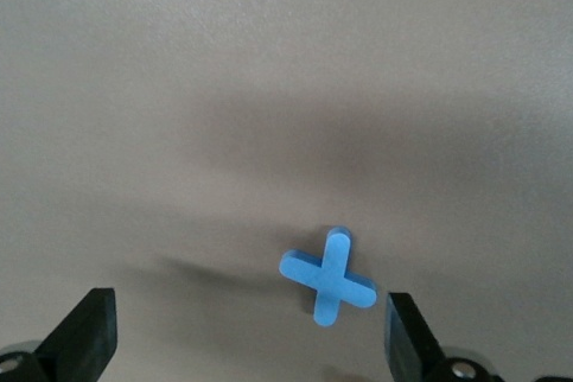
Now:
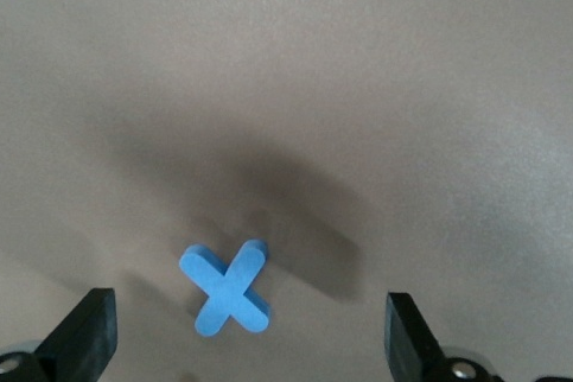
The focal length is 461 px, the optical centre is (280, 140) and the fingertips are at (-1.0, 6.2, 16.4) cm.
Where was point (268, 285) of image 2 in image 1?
[363, 262]
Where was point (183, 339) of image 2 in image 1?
[311, 336]
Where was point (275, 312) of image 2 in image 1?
[379, 284]
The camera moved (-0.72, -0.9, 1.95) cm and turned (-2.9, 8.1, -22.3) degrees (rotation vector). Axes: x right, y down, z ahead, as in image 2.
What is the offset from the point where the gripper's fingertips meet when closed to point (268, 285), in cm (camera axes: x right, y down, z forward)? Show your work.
In image 1: (363, 262)
Lens distortion: small
With the camera's turn undone = (363, 262) rotated by (2.9, -8.1, 22.3) degrees = (251, 246)
Disparity in y = 246 - 285 = -39 px
Pixels from centre = 246 - 140 = 106 px
Depth = (focal length * move down - pixels from centre * move ahead) / disparity = (461 * (-0.9) - 106 * 1.95) / (-39) = (-414.9 - 206.7) / (-39) = -621.6 / (-39) = 15.9 cm
Right of the camera = (x - centre x) * depth / focal length = (268 - 280) * 15.9 / 461 = -0.4 cm
Down from the camera = (y - centre y) * depth / focal length = (285 - 140) * 15.9 / 461 = 5.0 cm
Offset = (right, down, depth) - fingertips = (-0.4, 5.0, 15.9) - (-1.0, 6.2, 16.4) = (0.6, -1.2, -0.5) cm
Between the fingers? maybe
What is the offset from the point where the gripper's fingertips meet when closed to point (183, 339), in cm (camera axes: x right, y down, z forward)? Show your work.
In image 1: (311, 336)
Lens distortion: small
With the camera's turn undone = (311, 336) rotated by (2.9, -8.1, 22.3) degrees = (176, 296)
Disparity in y = 296 - 339 = -43 px
Pixels from centre = 296 - 140 = 156 px
Depth = (focal length * move down - pixels from centre * move ahead) / disparity = (461 * (-0.9) - 156 * 1.95) / (-43) = (-414.9 - 304.2) / (-43) = -719.1 / (-43) = 16.7 cm
Right of the camera = (x - centre x) * depth / focal length = (183 - 280) * 16.7 / 461 = -3.5 cm
Down from the camera = (y - centre y) * depth / focal length = (339 - 140) * 16.7 / 461 = 7.2 cm
Offset = (right, down, depth) - fingertips = (-3.5, 7.2, 16.7) - (-1.0, 6.2, 16.4) = (-2.5, 1.0, 0.3) cm
Between the fingers? maybe
